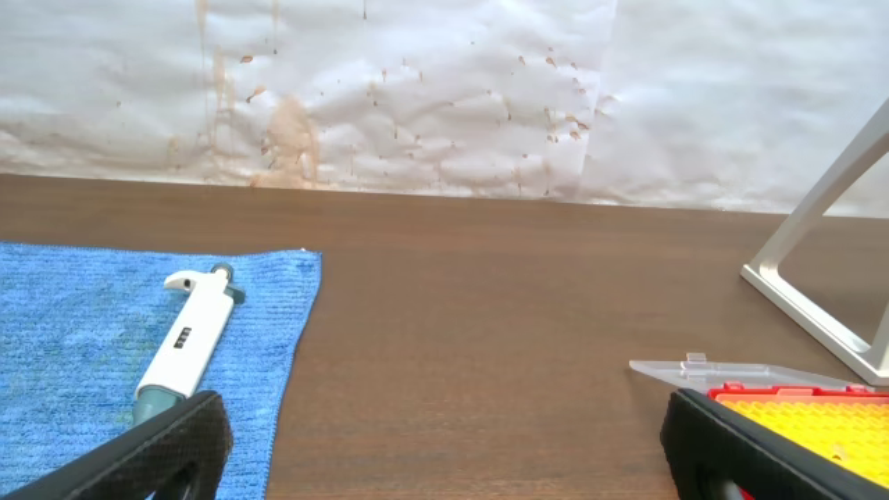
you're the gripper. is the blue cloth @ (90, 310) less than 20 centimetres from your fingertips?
no
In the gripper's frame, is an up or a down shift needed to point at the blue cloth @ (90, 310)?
down
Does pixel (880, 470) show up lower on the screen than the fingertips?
yes
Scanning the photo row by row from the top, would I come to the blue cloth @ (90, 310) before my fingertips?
yes
